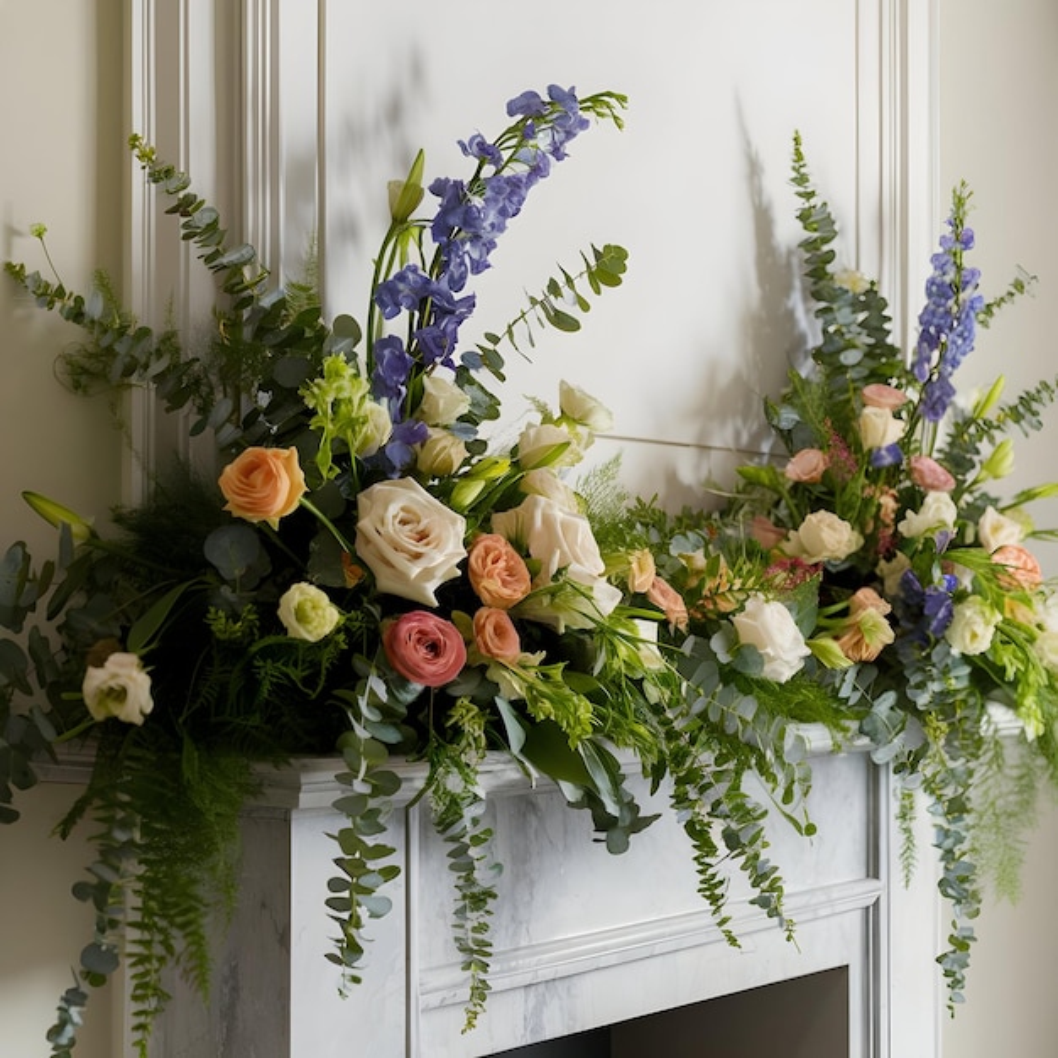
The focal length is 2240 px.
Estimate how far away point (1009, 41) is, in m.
2.826
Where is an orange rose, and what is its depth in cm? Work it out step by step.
Pixel: (262, 484)
Edge pixels: (225, 497), (301, 470)
Size in the image = √((301 − 225)² + (497 − 470)²) = 81 px
Real size ≈ 6.0 cm
Distance = focal length × real size / size in the image = 2240 × 6.0 / 81 = 165.9 cm
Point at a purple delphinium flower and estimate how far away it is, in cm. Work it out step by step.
Pixel: (947, 316)
Edge pixels: (932, 421), (964, 193)
Size in the image = √((964 − 932)² + (421 − 193)²) = 230 px
Real size ≈ 23.4 cm
Distance = focal length × real size / size in the image = 2240 × 23.4 / 230 = 227.9 cm
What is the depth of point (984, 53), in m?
2.780
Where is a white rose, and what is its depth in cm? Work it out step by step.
Pixel: (409, 539)
Edge pixels: (377, 484), (436, 604)
Size in the image = √((436 − 377)² + (604 − 484)²) = 134 px
Real size ≈ 10.1 cm
Distance = focal length × real size / size in the image = 2240 × 10.1 / 134 = 168.8 cm
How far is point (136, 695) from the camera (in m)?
1.631
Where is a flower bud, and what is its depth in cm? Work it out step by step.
Pixel: (406, 191)
Edge pixels: (396, 222), (423, 152)
Size in the image = √((423 − 396)² + (222 − 152)²) = 75 px
Real size ≈ 6.2 cm
Distance = focal length × real size / size in the image = 2240 × 6.2 / 75 = 185.2 cm
